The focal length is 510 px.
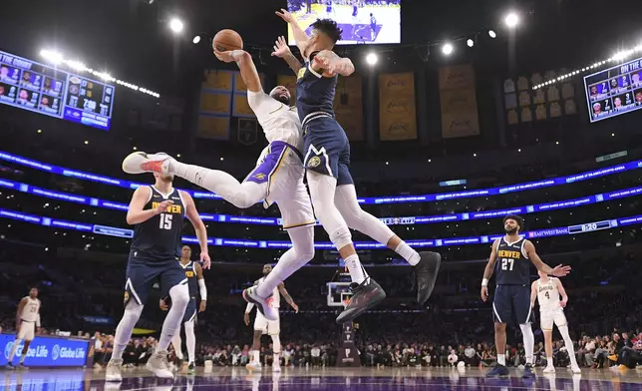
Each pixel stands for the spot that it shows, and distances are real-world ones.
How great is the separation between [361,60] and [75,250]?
921 inches

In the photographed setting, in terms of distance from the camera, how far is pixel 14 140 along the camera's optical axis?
3194cm

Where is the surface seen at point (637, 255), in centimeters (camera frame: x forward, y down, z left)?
(3266, 385, -2022)

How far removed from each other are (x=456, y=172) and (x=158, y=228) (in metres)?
36.4

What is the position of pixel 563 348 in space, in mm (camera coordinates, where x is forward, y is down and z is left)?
(21266, 6366, -10099)

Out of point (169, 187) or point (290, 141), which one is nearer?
point (290, 141)

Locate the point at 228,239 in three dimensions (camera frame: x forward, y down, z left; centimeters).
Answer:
(3850, 334, 695)

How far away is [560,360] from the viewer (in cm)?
2150

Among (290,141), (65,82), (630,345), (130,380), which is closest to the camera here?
(290,141)

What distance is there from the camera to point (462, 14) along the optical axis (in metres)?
30.5

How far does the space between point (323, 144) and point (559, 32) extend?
3228cm

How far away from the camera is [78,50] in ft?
101

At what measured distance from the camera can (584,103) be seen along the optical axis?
33469 millimetres

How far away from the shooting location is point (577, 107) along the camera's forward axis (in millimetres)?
33531

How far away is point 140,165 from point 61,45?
2979 centimetres

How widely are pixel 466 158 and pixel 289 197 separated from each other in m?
36.9

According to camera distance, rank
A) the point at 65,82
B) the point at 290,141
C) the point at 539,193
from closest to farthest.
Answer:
1. the point at 290,141
2. the point at 65,82
3. the point at 539,193

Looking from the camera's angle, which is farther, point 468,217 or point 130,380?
point 468,217

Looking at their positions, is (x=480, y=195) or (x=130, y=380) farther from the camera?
(x=480, y=195)

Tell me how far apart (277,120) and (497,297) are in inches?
227

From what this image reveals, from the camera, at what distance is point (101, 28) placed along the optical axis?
30.3 m

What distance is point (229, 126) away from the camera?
36125 millimetres

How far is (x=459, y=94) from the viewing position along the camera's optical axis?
111ft
